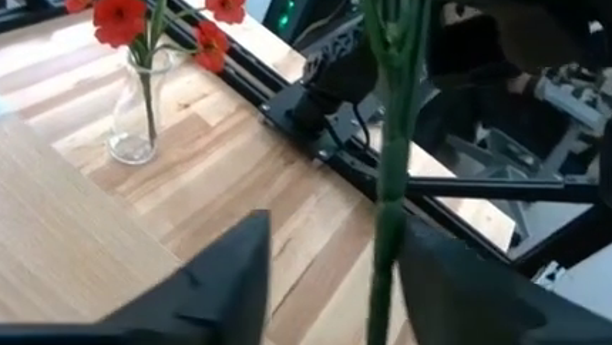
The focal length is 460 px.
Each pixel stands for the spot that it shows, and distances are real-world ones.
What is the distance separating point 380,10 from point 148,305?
7.4cm

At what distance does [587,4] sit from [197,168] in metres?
0.506

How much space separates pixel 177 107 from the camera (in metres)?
0.623

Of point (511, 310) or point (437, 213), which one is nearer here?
point (511, 310)

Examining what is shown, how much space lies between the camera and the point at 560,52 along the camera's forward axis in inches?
5.04

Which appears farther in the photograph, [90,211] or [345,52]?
[345,52]

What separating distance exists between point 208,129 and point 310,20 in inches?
52.48

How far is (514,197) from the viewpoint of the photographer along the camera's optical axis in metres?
0.572

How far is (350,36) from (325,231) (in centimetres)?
24.7

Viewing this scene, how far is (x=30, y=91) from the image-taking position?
543 millimetres

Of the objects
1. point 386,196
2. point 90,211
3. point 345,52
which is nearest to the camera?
point 386,196

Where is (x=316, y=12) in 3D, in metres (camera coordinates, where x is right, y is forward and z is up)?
(0.041, 1.805, 0.635)

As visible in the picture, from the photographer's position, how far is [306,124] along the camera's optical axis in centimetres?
65.6

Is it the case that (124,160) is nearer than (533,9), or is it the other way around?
(533,9)

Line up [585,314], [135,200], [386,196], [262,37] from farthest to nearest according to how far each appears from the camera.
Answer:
[262,37] > [135,200] > [386,196] > [585,314]

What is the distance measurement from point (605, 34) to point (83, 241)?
0.315m

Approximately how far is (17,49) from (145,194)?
26.7cm

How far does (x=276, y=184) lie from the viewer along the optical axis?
24.04 inches

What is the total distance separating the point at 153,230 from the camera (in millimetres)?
502

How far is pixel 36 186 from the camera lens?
0.326 meters

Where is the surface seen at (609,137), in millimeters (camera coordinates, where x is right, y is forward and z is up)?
(102, 156, 12)

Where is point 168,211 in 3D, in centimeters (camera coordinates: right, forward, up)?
(-15.6, 52.3, -4.4)

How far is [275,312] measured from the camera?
505mm
